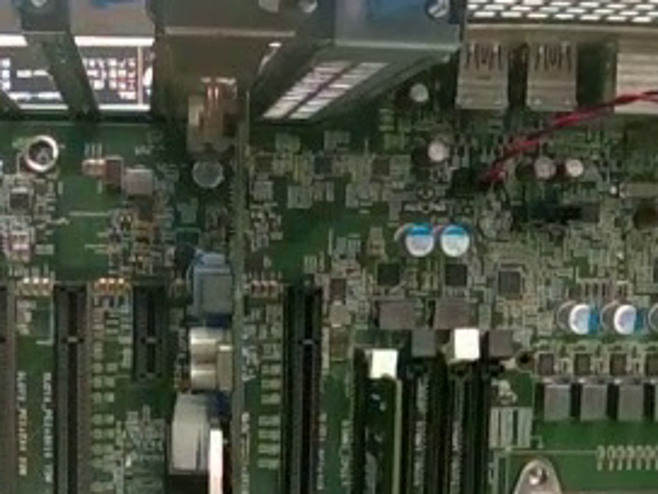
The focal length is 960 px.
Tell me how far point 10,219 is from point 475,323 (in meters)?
0.128

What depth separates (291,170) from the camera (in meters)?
0.258

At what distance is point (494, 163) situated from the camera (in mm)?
264

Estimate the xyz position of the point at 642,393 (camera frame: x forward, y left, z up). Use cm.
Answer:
(27.1, -8.4, -4.0)

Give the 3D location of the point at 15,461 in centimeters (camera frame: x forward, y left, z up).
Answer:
(24.4, 8.3, -5.7)

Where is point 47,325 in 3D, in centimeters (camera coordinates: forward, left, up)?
(24.6, 7.5, -2.1)

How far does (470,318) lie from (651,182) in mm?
62

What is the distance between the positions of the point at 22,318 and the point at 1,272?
1.3 centimetres

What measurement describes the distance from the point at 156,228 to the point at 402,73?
0.097 m

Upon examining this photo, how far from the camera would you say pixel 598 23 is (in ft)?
0.770

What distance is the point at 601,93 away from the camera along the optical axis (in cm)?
25.7

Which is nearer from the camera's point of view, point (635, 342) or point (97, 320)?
point (97, 320)

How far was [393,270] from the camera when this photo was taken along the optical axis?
26.3 centimetres

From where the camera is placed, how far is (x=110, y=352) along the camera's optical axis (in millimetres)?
249

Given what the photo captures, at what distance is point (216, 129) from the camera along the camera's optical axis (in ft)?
0.797

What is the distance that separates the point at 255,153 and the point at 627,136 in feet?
0.333

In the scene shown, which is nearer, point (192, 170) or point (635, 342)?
point (192, 170)

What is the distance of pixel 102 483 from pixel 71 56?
12.8 centimetres

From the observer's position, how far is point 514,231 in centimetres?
27.0

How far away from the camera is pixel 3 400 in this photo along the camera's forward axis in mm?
243
